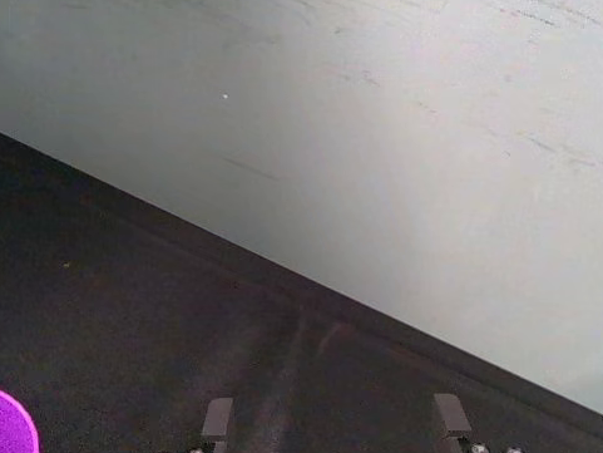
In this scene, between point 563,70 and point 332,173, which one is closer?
point 563,70

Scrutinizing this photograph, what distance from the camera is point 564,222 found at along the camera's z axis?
2.039 feet

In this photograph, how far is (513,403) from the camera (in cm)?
36.2

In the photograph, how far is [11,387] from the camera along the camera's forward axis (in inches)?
10.05

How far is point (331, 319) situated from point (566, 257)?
0.410 m

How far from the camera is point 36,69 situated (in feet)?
2.587

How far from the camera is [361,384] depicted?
33.0 centimetres

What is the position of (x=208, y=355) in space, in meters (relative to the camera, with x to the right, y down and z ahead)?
(-0.059, 0.082, 0.311)

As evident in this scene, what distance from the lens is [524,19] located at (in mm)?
558

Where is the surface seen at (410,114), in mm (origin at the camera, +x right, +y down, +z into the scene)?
(140, -143, 635)

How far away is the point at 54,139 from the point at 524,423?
806 millimetres

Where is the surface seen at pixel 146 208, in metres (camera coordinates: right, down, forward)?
(-0.138, -0.016, 0.436)

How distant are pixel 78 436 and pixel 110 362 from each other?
5.0 cm

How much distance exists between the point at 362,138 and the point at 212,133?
0.227 meters

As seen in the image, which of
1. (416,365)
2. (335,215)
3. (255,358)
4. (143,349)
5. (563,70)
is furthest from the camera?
(335,215)

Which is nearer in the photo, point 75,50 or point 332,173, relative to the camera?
point 332,173

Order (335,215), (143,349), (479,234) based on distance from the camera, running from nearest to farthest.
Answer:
(143,349)
(479,234)
(335,215)

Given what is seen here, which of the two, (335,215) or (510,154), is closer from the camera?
(510,154)

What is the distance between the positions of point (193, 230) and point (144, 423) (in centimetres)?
20.2

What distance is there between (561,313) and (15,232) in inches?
25.59

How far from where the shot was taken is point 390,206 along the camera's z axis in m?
0.688

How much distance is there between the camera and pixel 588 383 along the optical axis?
2.267 feet

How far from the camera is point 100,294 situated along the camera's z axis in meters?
0.330
